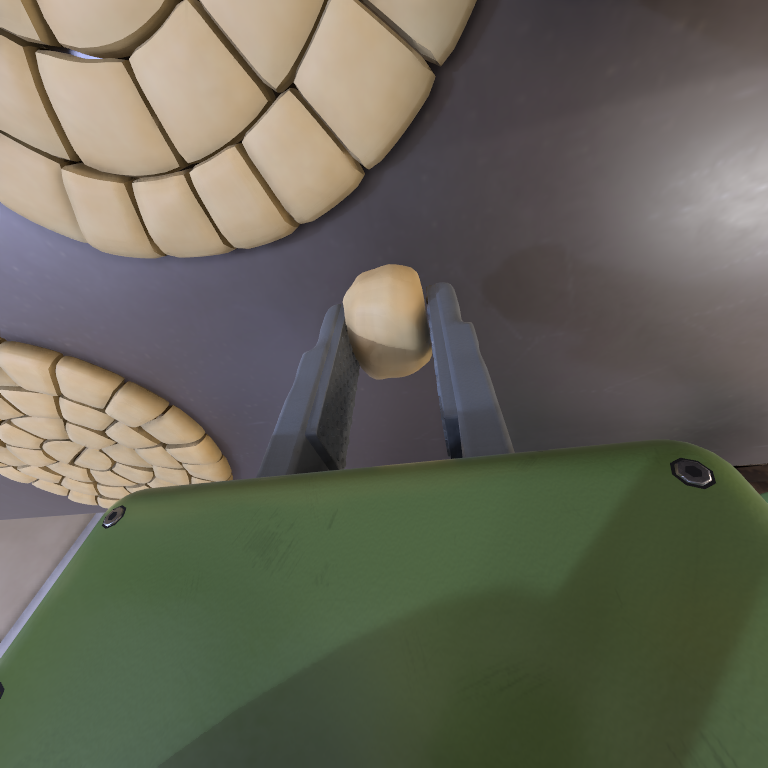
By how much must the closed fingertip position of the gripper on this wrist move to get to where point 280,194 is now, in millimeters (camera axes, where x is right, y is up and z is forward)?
(-59, 61, 15)

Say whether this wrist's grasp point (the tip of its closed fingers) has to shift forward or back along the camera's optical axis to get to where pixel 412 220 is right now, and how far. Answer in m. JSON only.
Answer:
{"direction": "forward", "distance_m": 0.037}

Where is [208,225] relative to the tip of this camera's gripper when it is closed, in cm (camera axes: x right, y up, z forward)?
(-10.3, 5.0, 2.6)

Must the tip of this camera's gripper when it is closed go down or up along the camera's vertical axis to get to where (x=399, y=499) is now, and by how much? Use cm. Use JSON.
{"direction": "down", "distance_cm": 5.7}

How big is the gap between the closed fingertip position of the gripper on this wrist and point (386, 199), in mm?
74

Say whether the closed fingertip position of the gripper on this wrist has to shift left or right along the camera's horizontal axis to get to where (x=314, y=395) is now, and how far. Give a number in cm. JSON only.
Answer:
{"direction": "left", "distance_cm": 2.5}

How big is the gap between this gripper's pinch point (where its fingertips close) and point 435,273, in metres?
0.07

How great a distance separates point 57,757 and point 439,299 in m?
0.12

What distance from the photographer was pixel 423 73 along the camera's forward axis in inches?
4.95

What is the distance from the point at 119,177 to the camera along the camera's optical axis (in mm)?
158

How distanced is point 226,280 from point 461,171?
166 mm

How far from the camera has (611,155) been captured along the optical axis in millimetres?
153

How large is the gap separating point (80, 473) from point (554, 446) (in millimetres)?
584

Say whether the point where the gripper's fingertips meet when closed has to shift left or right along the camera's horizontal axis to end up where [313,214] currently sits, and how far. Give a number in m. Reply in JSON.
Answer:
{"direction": "left", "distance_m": 0.044}

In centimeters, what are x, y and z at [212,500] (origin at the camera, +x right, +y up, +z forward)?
(-3.1, -2.1, 5.4)

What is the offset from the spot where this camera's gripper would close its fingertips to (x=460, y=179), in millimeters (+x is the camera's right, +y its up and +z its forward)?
(38, 73, 22)

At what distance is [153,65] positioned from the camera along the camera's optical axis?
0.12 m

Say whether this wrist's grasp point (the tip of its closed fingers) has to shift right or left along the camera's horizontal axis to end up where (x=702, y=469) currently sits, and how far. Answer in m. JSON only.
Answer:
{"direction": "right", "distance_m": 0.037}

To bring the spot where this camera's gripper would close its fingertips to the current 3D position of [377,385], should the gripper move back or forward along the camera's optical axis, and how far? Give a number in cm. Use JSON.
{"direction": "forward", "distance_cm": 13.4}

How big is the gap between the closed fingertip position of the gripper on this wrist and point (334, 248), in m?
0.08
